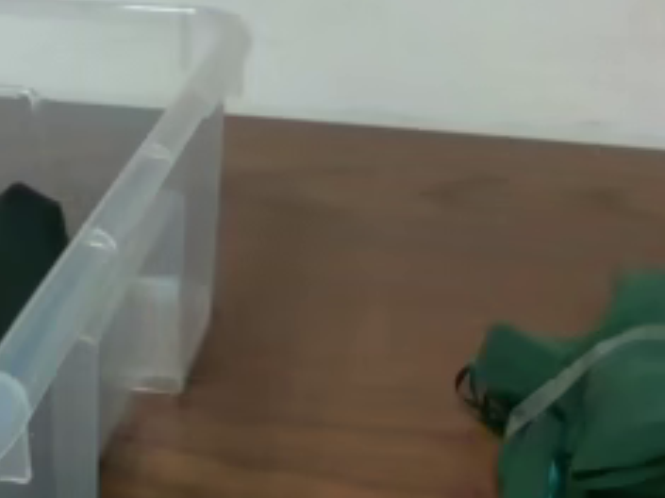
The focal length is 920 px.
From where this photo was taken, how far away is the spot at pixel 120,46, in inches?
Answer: Approx. 14.9 inches
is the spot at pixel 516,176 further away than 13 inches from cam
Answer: Yep
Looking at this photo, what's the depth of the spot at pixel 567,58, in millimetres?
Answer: Approx. 590 millimetres
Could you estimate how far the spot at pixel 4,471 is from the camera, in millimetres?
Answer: Approx. 182 millimetres
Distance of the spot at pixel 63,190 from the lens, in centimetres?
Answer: Approx. 41.3 centimetres
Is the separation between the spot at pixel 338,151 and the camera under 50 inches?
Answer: Yep
